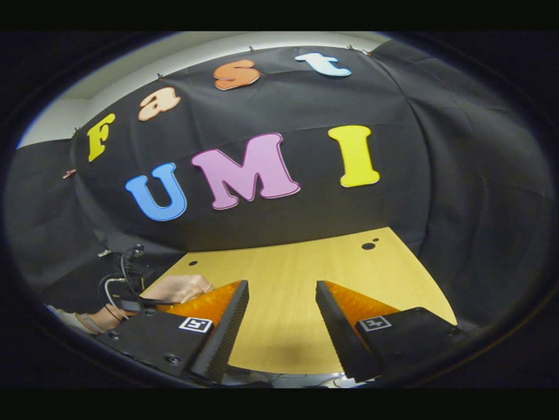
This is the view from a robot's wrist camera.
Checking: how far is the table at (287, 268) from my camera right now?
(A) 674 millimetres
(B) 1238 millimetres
(A) 674 millimetres
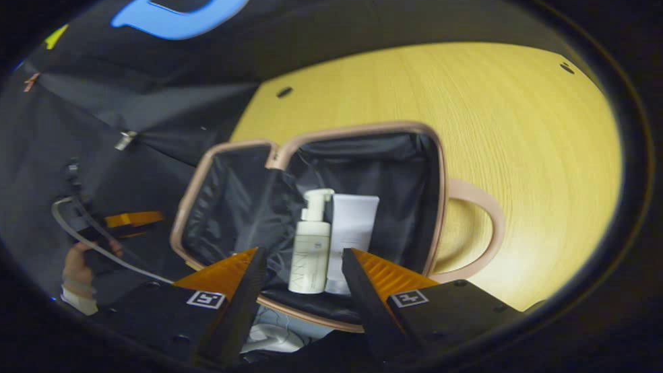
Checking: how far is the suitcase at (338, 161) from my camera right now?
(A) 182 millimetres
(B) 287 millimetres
(B) 287 millimetres
